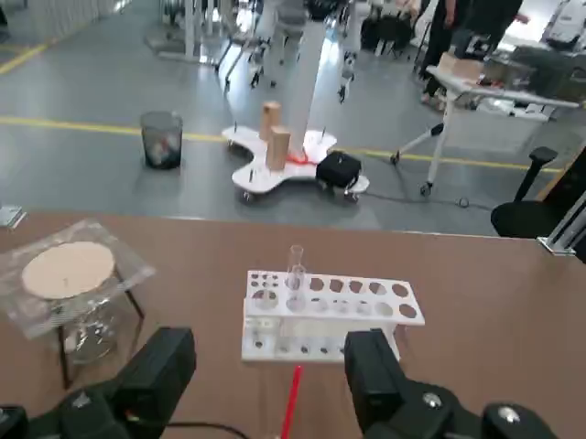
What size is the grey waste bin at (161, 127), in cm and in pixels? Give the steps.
Physical span: about 34.5 cm
Edge pixels: (161, 112), (161, 168)
Span in pixels = 168 - 112 = 56 px
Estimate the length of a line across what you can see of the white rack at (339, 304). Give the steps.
Physical span: about 21.9 cm
Edge pixels: (245, 315), (424, 323)
Span in pixels = sqrt((424 - 245)^2 + (323 - 315)^2) = 179 px
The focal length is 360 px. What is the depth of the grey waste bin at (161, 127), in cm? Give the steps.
Depth = focal length * physical span / span in pixels = 360 * 34.5 / 56 = 221.8 cm
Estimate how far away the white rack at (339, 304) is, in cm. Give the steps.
Depth = focal length * physical span / span in pixels = 360 * 21.9 / 179 = 44.0 cm
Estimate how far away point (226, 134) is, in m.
2.452
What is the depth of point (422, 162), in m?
2.931
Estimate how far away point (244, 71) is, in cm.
411.5
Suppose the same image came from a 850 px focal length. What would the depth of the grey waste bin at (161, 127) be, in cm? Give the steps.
Depth = focal length * physical span / span in pixels = 850 * 34.5 / 56 = 523.7 cm
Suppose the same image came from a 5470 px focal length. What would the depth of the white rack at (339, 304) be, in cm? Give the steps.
Depth = focal length * physical span / span in pixels = 5470 * 21.9 / 179 = 669.2 cm
